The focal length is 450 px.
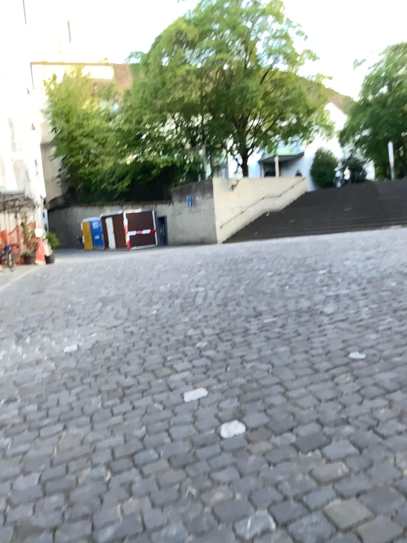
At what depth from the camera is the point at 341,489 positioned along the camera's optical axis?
1922 mm

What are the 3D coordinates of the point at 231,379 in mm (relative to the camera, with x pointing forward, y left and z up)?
(3277, -207, -830)

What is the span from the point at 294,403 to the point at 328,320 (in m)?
1.95

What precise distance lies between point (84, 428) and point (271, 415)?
45.6 inches

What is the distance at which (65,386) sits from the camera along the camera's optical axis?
3625 mm

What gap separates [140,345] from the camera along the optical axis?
446 cm

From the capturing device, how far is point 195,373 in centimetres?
350

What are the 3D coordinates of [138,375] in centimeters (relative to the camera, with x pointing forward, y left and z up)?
(362, 52, -88)

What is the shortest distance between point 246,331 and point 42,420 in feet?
7.15

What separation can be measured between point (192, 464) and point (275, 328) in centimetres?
240

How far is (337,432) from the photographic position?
236cm

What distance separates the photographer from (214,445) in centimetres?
241

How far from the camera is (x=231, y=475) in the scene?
2131 millimetres

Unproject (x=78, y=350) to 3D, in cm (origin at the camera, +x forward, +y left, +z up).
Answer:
(473, 130, -89)

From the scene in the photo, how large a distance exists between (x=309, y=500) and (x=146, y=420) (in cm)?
123

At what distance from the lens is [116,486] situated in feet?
7.11

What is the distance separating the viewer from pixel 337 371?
3.17 meters
